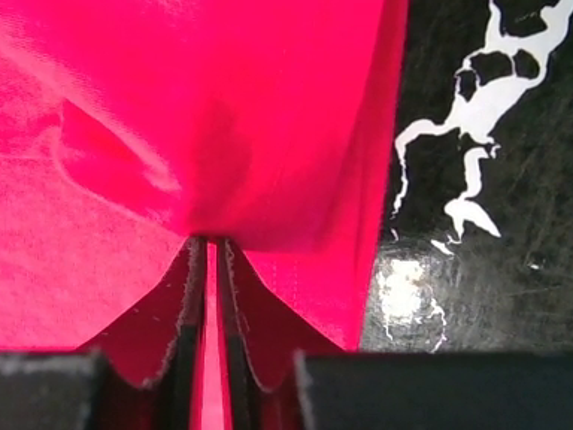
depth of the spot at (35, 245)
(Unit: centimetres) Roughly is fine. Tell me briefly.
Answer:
About 18 cm.
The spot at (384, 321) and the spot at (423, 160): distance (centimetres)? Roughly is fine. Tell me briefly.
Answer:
The distance is about 5 cm.
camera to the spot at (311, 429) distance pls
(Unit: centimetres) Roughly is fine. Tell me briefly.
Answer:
3 cm or so.
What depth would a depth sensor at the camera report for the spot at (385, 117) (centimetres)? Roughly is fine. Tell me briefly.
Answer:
Roughly 14 cm.
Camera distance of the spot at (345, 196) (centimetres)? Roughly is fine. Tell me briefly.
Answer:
About 14 cm from the camera.
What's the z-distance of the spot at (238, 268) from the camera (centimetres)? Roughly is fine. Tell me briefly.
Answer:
It's about 12 cm away.
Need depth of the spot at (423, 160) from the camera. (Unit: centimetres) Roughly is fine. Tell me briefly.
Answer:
Approximately 14 cm.
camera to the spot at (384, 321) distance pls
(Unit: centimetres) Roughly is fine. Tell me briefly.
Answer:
16 cm, roughly.
